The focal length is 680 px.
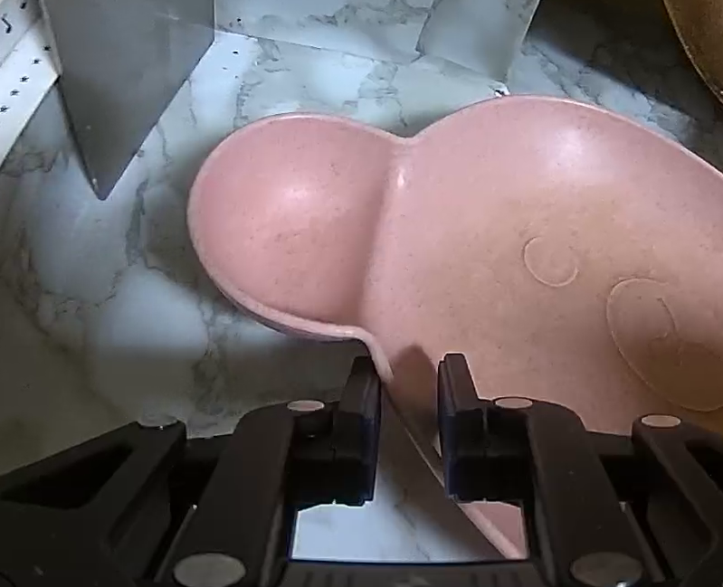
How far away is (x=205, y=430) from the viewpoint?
0.609 feet

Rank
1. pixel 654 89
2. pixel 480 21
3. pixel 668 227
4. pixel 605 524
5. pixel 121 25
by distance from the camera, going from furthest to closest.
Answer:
pixel 654 89 > pixel 480 21 > pixel 668 227 > pixel 121 25 > pixel 605 524

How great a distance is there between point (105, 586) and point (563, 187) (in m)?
0.189

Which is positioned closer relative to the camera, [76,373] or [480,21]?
[76,373]

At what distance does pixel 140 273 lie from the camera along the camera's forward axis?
0.673 ft

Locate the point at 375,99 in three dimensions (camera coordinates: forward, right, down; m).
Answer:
(0.255, 0.005, -0.075)

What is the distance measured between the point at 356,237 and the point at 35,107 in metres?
0.096

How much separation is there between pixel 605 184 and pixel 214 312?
0.133m

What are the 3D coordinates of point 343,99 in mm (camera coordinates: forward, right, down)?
(253, -7, -74)

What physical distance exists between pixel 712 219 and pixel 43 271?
21.9 cm

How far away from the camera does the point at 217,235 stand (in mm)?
169

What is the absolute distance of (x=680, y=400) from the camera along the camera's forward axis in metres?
0.187

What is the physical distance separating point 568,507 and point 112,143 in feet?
0.614

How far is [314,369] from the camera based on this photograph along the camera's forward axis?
19.9 centimetres

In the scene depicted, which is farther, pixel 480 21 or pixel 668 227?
pixel 480 21

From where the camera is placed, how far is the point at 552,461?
8.6cm

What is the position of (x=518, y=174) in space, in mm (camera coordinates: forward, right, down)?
(208, 50, -38)

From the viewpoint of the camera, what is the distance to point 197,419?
18.7cm

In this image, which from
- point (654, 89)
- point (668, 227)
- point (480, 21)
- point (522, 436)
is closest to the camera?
point (522, 436)

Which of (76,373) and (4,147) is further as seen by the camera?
(76,373)

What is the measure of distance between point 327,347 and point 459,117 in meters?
0.081

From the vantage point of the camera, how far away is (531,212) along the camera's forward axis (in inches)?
8.15

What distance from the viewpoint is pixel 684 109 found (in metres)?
0.282
